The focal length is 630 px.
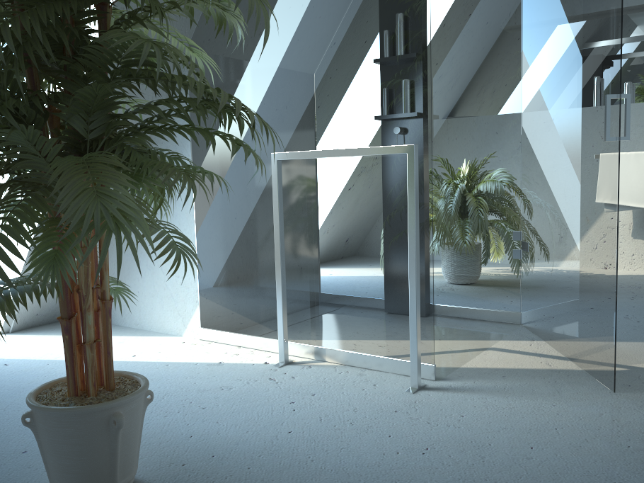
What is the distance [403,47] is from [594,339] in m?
1.26

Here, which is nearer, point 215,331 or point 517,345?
point 517,345

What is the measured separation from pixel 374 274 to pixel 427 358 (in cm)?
37

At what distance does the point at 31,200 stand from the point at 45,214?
0.06 meters

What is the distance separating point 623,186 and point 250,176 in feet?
9.86

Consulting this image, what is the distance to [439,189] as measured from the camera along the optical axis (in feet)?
10.9

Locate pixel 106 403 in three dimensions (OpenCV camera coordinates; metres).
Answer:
(-0.49, 0.37, 1.43)

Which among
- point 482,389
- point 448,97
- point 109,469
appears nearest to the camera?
point 109,469

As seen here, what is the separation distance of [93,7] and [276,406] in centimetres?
175

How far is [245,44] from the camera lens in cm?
268

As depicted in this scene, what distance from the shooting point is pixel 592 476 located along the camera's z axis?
1.56m

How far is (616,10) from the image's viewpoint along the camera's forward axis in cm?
204

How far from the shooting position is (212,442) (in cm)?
183

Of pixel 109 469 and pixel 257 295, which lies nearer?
pixel 109 469

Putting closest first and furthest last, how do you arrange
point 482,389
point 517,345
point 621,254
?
point 482,389 → point 517,345 → point 621,254

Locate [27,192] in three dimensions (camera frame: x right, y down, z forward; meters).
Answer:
(-0.65, -0.11, 1.39)

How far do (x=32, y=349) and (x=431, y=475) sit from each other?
211 cm

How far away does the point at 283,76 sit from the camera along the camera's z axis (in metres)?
2.58

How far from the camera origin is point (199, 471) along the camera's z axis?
1.65 m

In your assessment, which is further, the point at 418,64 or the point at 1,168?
the point at 418,64

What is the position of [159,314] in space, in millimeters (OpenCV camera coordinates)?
(-822, 367, 3176)

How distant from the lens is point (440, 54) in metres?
3.24

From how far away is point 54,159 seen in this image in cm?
135
